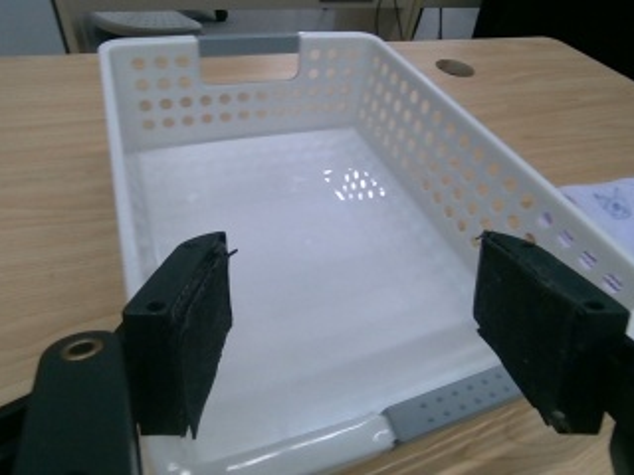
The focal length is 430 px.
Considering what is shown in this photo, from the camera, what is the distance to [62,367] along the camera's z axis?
2.39 inches

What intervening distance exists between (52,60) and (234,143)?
0.762ft

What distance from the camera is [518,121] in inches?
17.88

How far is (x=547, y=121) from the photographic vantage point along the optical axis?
0.463 m

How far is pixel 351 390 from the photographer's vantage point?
21.9cm

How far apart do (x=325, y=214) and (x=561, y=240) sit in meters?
0.150

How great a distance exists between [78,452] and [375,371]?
19.6 centimetres

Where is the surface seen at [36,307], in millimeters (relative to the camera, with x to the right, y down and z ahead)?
(-153, 38, 230)

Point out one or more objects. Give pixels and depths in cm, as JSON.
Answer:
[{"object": "white perforated basket", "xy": [403, 119], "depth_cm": 32.7}]

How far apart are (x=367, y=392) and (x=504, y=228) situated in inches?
4.90

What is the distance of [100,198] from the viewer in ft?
0.966

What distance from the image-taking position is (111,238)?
0.271 m

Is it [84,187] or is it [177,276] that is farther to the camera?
[84,187]

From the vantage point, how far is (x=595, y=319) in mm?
68

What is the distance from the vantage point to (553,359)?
0.074 metres

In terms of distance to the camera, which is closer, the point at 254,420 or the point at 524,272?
the point at 524,272

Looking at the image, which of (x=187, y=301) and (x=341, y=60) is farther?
(x=341, y=60)

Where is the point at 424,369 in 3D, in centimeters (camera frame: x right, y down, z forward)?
(5.8, 7.1, 23.3)
